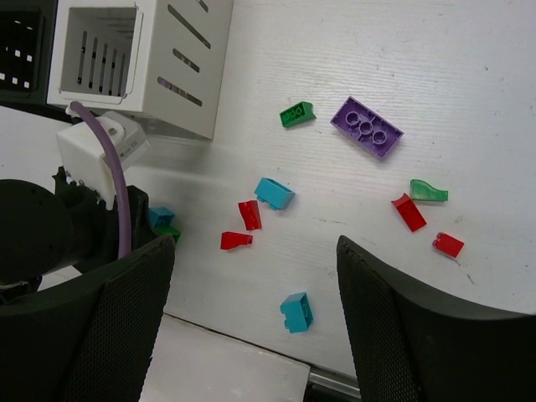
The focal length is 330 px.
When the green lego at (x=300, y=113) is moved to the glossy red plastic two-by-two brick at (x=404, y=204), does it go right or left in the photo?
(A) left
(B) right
(B) right
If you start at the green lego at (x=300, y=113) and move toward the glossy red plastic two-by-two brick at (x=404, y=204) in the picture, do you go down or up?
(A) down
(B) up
(A) down
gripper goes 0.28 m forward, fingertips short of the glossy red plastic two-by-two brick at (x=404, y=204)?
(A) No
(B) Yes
(A) No
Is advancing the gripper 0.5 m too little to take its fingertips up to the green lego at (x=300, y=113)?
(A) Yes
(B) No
(B) No
